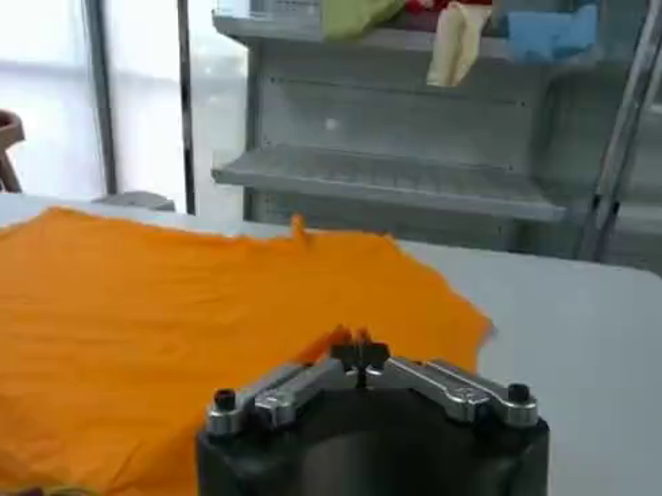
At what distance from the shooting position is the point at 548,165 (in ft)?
4.26

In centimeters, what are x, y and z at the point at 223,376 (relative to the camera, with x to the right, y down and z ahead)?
(-7.5, 9.0, 31.2)

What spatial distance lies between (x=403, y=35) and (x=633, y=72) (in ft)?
1.55

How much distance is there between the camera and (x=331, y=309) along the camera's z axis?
413 millimetres

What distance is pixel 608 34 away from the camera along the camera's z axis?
3.148ft

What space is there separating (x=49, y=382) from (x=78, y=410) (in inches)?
1.56

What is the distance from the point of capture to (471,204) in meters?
1.11

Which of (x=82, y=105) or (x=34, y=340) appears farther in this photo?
(x=82, y=105)

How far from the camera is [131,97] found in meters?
1.77

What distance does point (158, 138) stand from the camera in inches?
70.93

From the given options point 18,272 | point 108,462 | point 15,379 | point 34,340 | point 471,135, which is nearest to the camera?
point 108,462

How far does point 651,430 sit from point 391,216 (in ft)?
3.99

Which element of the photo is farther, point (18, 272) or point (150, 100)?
point (150, 100)

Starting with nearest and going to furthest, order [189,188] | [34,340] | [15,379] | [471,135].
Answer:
[15,379], [34,340], [189,188], [471,135]

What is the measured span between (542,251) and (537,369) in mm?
993

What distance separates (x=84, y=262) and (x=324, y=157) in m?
1.01

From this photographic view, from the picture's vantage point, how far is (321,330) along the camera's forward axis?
0.38m

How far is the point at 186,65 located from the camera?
1001mm

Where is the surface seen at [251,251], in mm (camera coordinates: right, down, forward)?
(-93, 4, 526)

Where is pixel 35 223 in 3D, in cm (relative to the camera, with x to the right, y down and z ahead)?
(-36.3, -3.0, 55.9)

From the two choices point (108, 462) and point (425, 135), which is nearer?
point (108, 462)

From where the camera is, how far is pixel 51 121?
74.02 inches

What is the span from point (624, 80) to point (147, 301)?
980 millimetres
